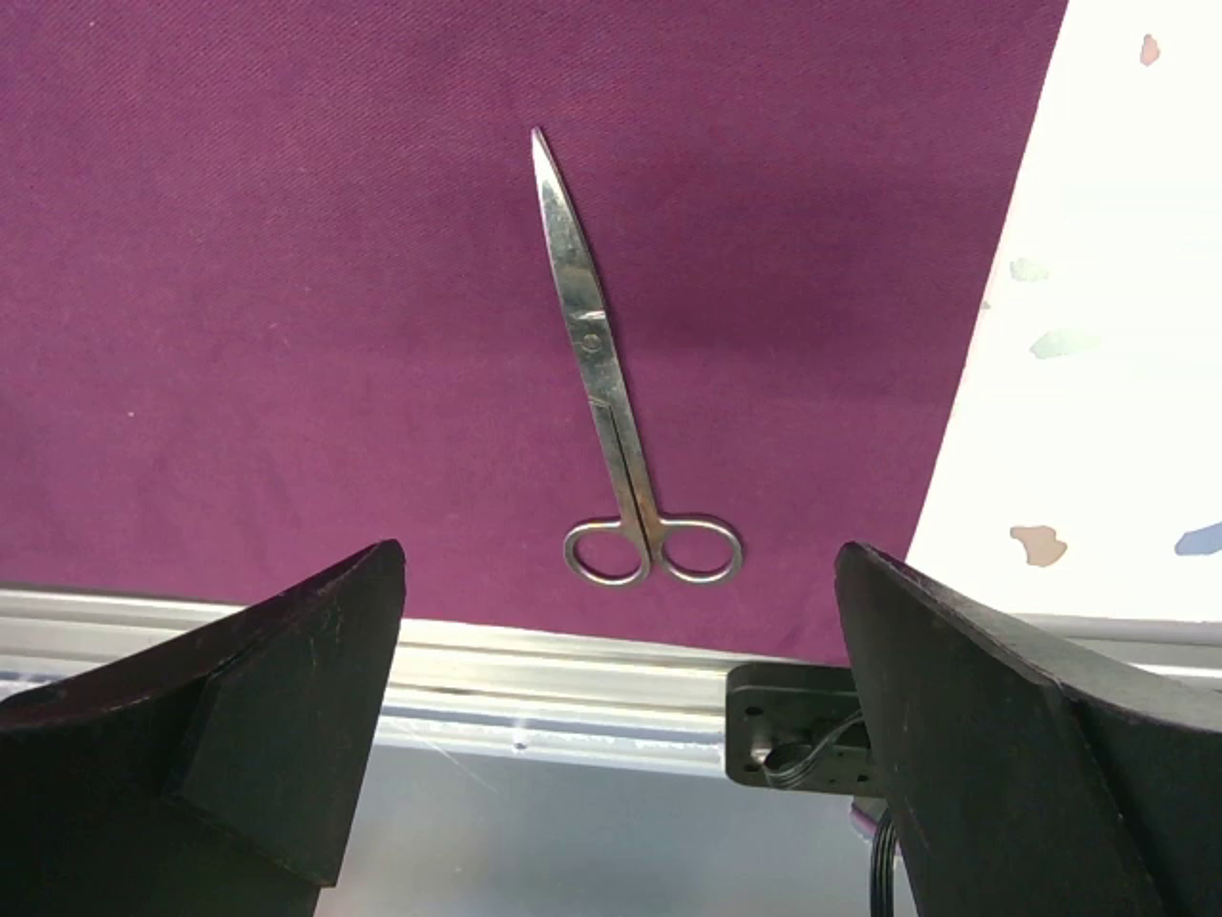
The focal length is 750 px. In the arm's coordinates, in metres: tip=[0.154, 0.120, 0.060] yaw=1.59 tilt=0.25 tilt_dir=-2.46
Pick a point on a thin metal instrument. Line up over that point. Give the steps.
Thin metal instrument: pixel (646, 530)
Going straight down, the gripper lands at: (653, 411)
Offset right in the image: about -0.001 m
Offset up in the image: about -0.043 m
Image right, in the arm's axes = (cos(yaw), sin(yaw)) = (cos(1.59), sin(1.59)) = (-0.019, 1.000)
Image up, in the arm's axes = (-sin(yaw), cos(yaw)) = (-1.000, -0.019)
Move = offset right * image right + offset up * image up = -0.001 * (-0.019, 1.000) + (-0.043) * (-1.000, -0.019) = (0.043, 0.000) m
Goal = tip + move = (0.154, 0.120) + (0.043, 0.000) = (0.197, 0.120) m
Distance to move = sqrt(0.043^2 + 0.000^2) = 0.043 m
Lined up already (within 0.02 m)? 0.043 >= 0.02, so no
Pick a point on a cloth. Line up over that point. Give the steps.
Cloth: pixel (287, 354)
Going straight down, the gripper lands at: (653, 411)
Offset right in the image: about -0.096 m
Offset up in the image: about 0.010 m
Image right, in the arm's axes = (cos(yaw), sin(yaw)) = (cos(1.59), sin(1.59)) = (-0.019, 1.000)
Image up, in the arm's axes = (-sin(yaw), cos(yaw)) = (-1.000, -0.019)
Move = offset right * image right + offset up * image up = -0.096 * (-0.019, 1.000) + 0.010 * (-1.000, -0.019) = (-0.008, -0.096) m
Goal = tip + move = (0.154, 0.120) + (-0.008, -0.096) = (0.146, 0.024) m
Distance to move = sqrt((-0.008)^2 + (-0.096)^2) = 0.096 m
Lined up already (within 0.02 m)? 0.096 >= 0.02, so no
